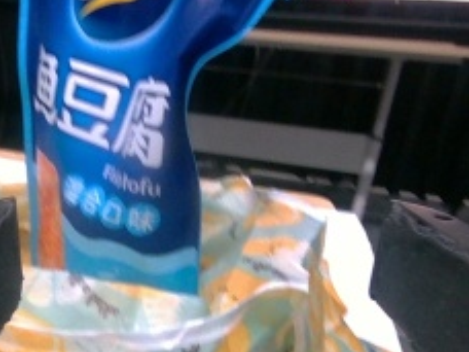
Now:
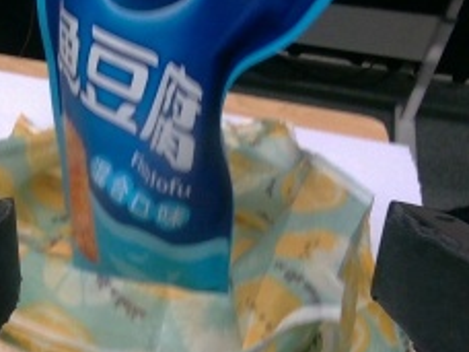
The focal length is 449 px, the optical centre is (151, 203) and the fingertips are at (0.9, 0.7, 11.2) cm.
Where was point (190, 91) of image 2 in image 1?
[158, 91]
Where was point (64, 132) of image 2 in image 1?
[37, 174]
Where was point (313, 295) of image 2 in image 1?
[281, 277]
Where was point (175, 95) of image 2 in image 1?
[145, 101]
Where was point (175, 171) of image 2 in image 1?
[146, 168]
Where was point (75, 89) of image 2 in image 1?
[51, 119]
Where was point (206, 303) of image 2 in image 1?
[178, 302]
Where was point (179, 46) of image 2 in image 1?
[148, 63]
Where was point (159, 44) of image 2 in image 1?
[130, 67]
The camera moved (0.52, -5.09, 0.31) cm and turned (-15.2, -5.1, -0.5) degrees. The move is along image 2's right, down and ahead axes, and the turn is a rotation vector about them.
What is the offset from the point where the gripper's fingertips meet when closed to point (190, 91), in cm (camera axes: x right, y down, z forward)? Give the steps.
Match in image 1: (158, 91)
Lens distortion: small
Without the rotation = (158, 91) rotated by (15.2, 5.1, 0.5) degrees = (203, -49)
Shift in y = -49 − 91 = -140 px
Pixels from centre = -49 − 203 = -252 px
Depth = (focal length × move down − pixels from centre × move ahead) / shift = (449 × (-5.09) − (-252) × 0.31) / (-140) = (-2285.41 − (-78.12)) / (-140) = -2207.29 / (-140) = 15.8 cm
Right of the camera = (x − centre x) × depth / focal length = (190 − 151) × 15.8 / 449 = 1.4 cm
Down from the camera = (y − centre y) × depth / focal length = (91 − 203) × 15.8 / 449 = -3.9 cm
Offset = (right, down, depth) − fingertips = (1.4, -3.9, 15.8) − (0.9, 0.7, 11.2) = (0.5, -4.6, 4.6) cm
If I closed now, would that point be between the fingertips? no
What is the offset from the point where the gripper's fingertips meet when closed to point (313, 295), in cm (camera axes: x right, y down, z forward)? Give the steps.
Match in image 1: (281, 277)
Lens distortion: small
Without the rotation = (281, 277) rotated by (15.2, 5.1, 0.5) degrees = (324, 159)
Shift in y = 159 − 295 = -136 px
Pixels from centre = 159 − 203 = -44 px
Depth = (focal length × move down − pixels from centre × move ahead) / shift = (449 × (-5.09) − (-44) × 0.31) / (-136) = (-2285.41 − (-13.64)) / (-136) = -2271.77 / (-136) = 16.7 cm
Right of the camera = (x − centre x) × depth / focal length = (313 − 151) × 16.7 / 449 = 6.0 cm
Down from the camera = (y − centre y) × depth / focal length = (295 − 203) × 16.7 / 449 = 3.4 cm
Offset = (right, down, depth) − fingertips = (6.0, 3.4, 16.7) − (0.9, 0.7, 11.2) = (5.1, 2.7, 5.5) cm
If I closed now, would that point be between the fingertips? no
